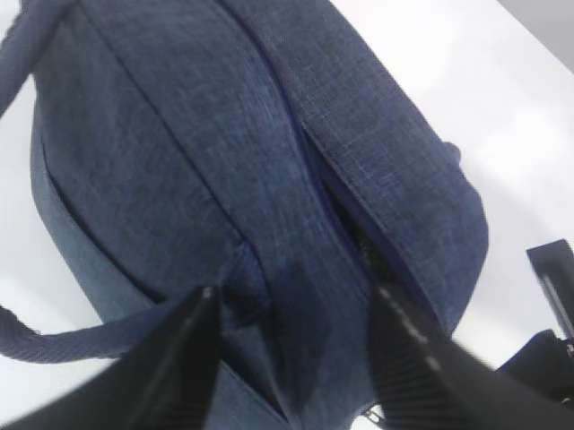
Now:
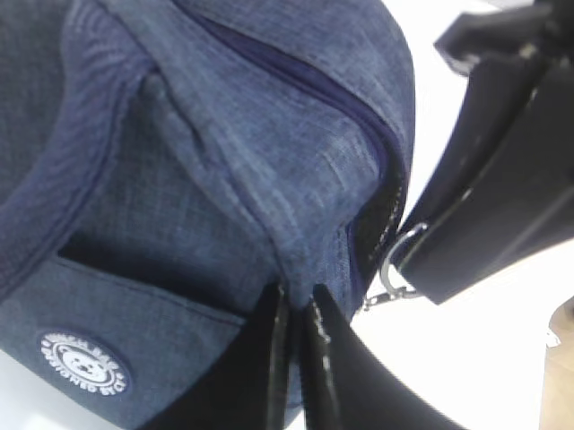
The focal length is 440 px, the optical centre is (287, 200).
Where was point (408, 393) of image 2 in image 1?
on the gripper
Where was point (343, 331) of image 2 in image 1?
on the gripper
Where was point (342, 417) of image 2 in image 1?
on the gripper
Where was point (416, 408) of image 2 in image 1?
on the gripper
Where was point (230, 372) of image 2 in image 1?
on the gripper
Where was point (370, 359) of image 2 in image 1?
on the gripper
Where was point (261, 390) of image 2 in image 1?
on the gripper
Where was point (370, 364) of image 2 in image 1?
on the gripper
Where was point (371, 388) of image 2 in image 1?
on the gripper
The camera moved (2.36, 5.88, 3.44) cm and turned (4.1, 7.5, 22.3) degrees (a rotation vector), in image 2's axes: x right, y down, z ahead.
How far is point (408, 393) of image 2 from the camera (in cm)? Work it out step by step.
Match in image 1: it moves with the camera, so can't triangulate
Depth by eye: about 7.0 cm
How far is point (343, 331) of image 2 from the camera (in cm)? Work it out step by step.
Match in image 1: it moves with the camera, so can't triangulate
Depth by eye: about 9.0 cm
